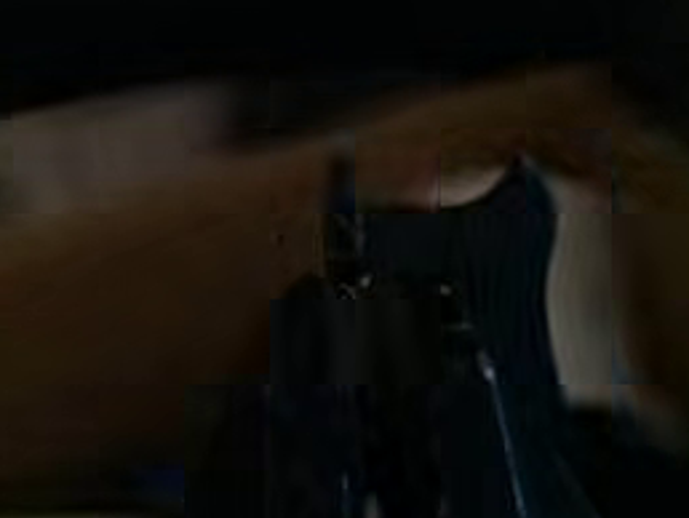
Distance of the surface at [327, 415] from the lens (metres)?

0.083

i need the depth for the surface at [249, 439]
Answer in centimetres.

8.3

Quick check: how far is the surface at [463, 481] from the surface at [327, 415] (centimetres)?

1.2

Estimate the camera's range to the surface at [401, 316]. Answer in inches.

3.5

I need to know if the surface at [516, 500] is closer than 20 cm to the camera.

Yes.

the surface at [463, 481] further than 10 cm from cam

No.

